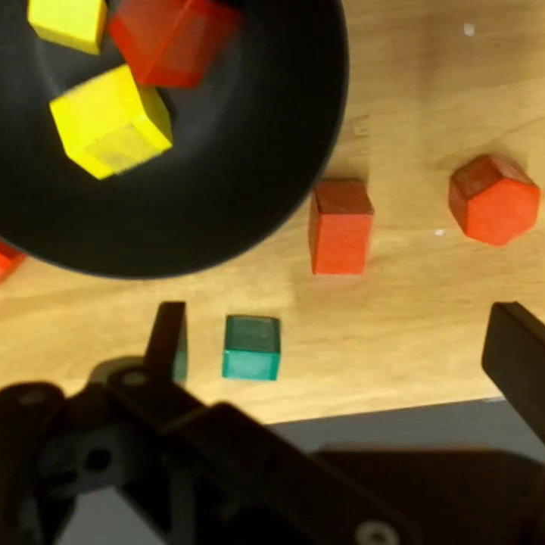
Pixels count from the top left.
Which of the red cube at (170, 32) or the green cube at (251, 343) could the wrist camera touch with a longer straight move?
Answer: the green cube
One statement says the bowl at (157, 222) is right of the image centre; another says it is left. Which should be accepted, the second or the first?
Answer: the second
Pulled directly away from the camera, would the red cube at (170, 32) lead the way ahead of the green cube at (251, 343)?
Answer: no
